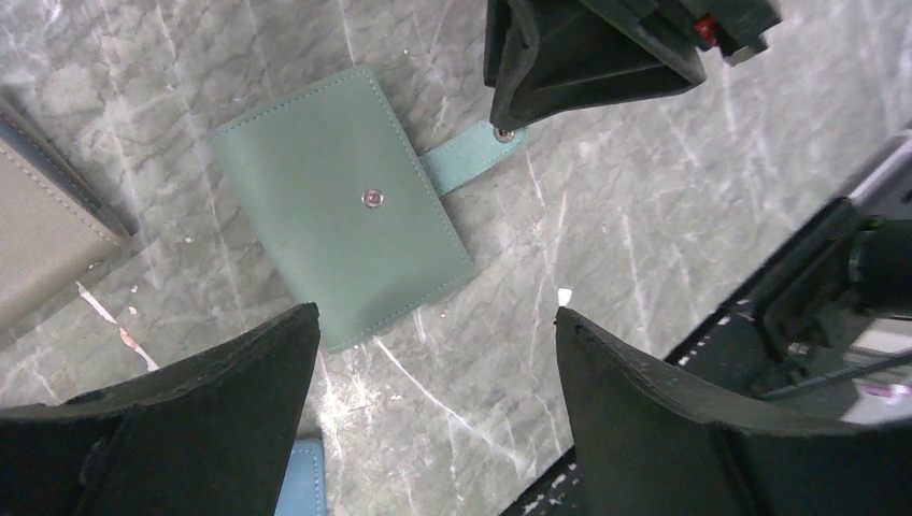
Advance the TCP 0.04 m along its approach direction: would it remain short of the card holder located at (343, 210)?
Yes.

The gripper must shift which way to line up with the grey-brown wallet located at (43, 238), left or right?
I'd say left.

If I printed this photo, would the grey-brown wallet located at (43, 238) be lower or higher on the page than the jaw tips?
In the photo, the grey-brown wallet located at (43, 238) appears higher than the jaw tips.

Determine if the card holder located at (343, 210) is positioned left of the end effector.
Yes.

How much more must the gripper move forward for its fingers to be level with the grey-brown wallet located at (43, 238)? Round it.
3 cm ahead.

